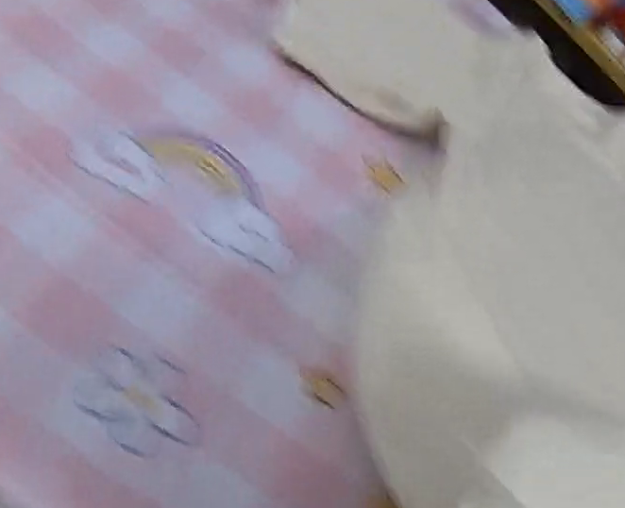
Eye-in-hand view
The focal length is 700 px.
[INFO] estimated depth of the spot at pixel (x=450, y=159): 39.7 cm
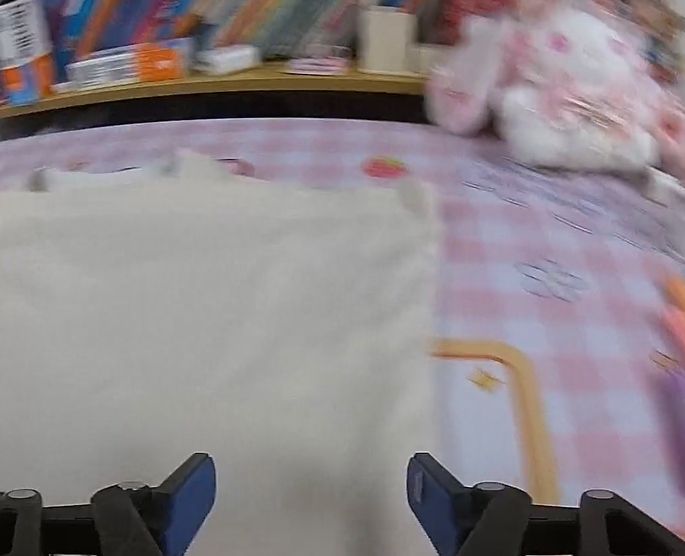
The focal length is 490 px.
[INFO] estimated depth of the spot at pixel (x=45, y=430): 21.3 cm
